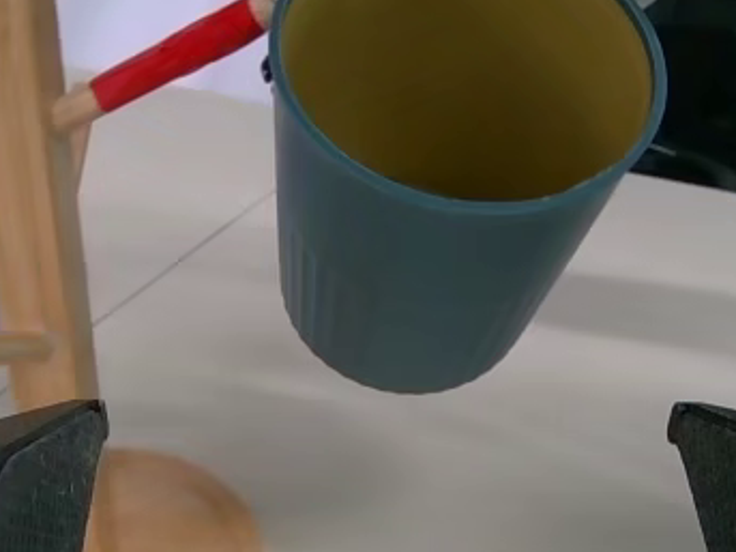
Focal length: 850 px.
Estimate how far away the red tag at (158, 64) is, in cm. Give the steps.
Physical span ≈ 4.4 cm
Edge pixels: (93, 97), (256, 16)
Apparent span = √((256 − 93)² + (97 − 16)²) = 182 px
Distance = focal length × physical span / apparent span = 850 × 4.4 / 182 = 20.5 cm
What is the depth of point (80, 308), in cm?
23.9
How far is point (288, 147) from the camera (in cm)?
17.7
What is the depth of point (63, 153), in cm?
21.1
